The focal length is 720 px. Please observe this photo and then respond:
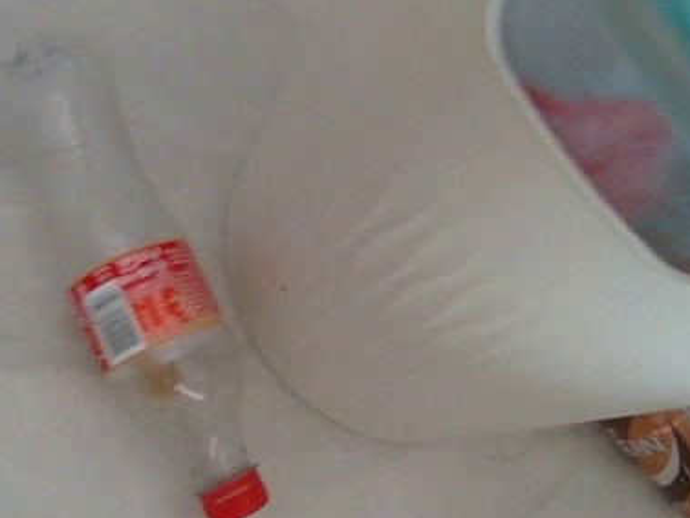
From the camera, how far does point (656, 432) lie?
43.8 cm

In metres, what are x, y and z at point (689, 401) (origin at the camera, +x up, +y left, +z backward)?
(-0.048, -0.115, -0.243)

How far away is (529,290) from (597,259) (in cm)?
2.9

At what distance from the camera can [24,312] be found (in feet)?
1.114

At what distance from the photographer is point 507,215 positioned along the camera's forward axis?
20.0cm

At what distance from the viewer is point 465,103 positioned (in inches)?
7.64

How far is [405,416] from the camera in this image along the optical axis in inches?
13.51

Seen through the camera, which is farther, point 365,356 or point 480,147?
point 365,356

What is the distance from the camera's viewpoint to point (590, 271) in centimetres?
19.3

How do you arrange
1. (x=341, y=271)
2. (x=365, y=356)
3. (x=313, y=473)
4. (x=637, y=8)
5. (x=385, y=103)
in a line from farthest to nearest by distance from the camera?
(x=313, y=473) > (x=365, y=356) > (x=341, y=271) > (x=385, y=103) > (x=637, y=8)

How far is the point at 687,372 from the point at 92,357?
0.857ft

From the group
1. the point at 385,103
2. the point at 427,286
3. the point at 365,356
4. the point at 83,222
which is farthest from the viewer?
the point at 83,222

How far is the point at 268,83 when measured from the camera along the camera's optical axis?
45.6cm

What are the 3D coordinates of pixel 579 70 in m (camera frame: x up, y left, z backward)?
(0.043, -0.053, -0.169)

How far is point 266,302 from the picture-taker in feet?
1.163

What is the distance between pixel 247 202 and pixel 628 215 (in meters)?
0.216

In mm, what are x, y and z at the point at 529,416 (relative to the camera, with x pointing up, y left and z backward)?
(-65, -76, -297)

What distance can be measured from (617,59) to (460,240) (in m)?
0.082

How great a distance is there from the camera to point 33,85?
0.341m

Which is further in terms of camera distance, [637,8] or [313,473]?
[313,473]

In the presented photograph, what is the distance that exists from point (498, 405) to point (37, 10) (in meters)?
0.328

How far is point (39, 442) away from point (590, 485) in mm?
331

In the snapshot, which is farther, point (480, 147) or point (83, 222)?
point (83, 222)
